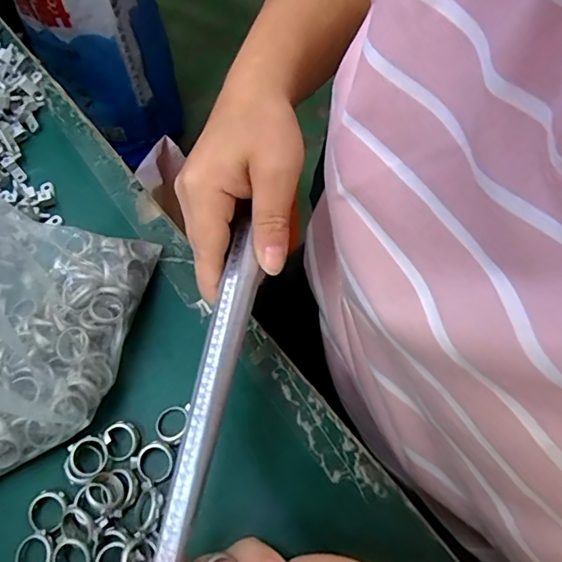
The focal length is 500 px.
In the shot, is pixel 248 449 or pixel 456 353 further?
pixel 248 449

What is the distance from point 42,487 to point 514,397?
0.816 ft

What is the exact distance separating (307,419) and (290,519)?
5.3 cm

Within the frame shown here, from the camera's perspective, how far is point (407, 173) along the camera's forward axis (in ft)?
0.731

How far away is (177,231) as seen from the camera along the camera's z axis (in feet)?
1.174

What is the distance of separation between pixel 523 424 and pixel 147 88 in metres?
1.035

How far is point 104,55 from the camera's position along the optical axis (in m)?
0.914

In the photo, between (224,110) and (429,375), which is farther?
(224,110)

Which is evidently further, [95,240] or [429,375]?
[95,240]

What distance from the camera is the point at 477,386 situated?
0.212m

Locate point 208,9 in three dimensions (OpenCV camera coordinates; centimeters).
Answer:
(-21.6, -81.3, 141.7)

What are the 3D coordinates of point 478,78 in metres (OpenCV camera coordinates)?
(0.071, -0.074, 0.183)

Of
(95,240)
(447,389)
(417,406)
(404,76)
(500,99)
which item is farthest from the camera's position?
(95,240)

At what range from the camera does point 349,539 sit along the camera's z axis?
27.2 centimetres

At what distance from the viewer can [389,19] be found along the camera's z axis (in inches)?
7.77

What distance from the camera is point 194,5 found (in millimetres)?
1366

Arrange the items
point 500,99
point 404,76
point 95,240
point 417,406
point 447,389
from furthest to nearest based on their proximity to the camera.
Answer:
point 95,240 > point 417,406 > point 447,389 > point 404,76 > point 500,99

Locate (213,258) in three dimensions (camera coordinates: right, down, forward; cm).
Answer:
(-3.7, -1.2, 26.7)

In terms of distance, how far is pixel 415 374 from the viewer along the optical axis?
24.8cm

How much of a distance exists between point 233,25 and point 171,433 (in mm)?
1496

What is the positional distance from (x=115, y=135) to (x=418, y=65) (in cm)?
106.9

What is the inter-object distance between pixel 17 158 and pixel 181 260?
167mm

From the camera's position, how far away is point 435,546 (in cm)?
27.1
